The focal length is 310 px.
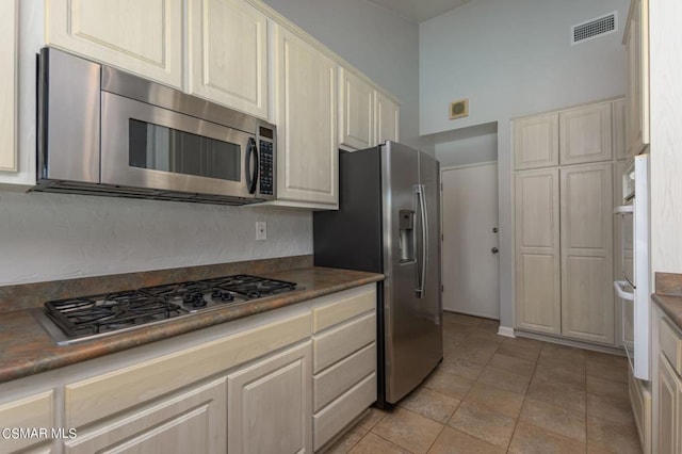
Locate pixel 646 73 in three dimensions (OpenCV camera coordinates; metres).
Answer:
(1.41, -0.71, 1.43)

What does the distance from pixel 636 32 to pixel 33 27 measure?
261 cm

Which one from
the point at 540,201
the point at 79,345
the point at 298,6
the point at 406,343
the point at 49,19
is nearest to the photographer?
the point at 79,345

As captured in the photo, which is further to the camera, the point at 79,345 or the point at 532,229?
the point at 532,229

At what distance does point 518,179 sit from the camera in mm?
3283

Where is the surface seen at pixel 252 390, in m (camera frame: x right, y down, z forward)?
(-0.35, 0.65, 1.23)

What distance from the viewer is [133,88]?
1.14 m

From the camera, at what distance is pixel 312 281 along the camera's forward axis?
1762mm

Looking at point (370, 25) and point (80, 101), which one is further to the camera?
point (370, 25)

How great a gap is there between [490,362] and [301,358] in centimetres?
201

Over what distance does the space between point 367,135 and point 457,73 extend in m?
2.19

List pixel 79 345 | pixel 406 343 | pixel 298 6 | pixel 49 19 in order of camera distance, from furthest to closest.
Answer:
pixel 298 6 → pixel 406 343 → pixel 49 19 → pixel 79 345

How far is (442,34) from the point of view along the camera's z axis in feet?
12.8

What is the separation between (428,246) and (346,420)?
1267 millimetres

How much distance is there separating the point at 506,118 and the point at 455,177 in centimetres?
98

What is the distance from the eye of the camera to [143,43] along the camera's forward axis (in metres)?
1.20

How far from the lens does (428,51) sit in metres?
4.02

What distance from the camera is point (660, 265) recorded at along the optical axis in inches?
55.5

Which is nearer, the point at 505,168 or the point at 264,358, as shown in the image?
the point at 264,358

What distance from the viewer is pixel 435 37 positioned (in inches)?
156

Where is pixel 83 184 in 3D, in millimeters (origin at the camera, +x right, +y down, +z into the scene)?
(-929, -152, 1117)

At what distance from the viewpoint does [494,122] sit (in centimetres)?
350

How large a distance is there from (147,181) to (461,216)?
3.80 metres
